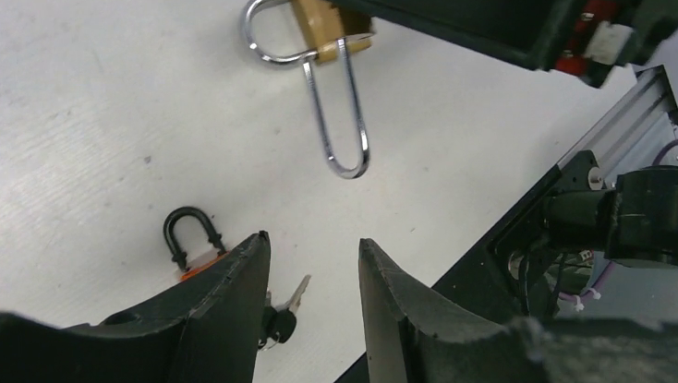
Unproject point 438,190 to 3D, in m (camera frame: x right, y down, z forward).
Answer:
(0.092, -0.001, 0.377)

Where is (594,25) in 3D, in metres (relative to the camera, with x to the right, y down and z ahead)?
(0.067, -0.044, 0.107)

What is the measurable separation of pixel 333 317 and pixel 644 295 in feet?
1.524

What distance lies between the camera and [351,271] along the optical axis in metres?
0.330

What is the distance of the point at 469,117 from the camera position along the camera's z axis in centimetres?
39.8

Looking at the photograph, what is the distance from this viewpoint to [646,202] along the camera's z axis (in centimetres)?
33.5

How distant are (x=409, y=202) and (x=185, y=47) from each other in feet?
0.720

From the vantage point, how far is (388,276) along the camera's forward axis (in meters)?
0.101

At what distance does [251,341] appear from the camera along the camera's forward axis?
117 mm

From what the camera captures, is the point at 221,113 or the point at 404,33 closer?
the point at 221,113

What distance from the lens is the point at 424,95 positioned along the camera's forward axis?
37.2 centimetres

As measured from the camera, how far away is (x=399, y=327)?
6.8cm

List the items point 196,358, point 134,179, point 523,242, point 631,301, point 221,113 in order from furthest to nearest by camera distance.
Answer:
point 631,301 → point 523,242 → point 221,113 → point 134,179 → point 196,358

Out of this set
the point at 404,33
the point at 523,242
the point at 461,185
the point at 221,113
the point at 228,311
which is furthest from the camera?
the point at 523,242

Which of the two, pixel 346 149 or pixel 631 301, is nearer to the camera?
pixel 346 149

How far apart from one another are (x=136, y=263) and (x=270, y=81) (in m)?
0.160

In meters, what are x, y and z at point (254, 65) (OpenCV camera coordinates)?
(-0.063, -0.093, 0.297)

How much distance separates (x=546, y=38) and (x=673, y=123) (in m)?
0.643

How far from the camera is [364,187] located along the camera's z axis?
1.111ft

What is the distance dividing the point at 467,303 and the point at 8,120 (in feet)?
1.267

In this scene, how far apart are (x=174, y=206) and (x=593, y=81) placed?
0.793ft

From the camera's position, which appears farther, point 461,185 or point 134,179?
point 461,185

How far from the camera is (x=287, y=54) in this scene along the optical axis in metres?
0.310
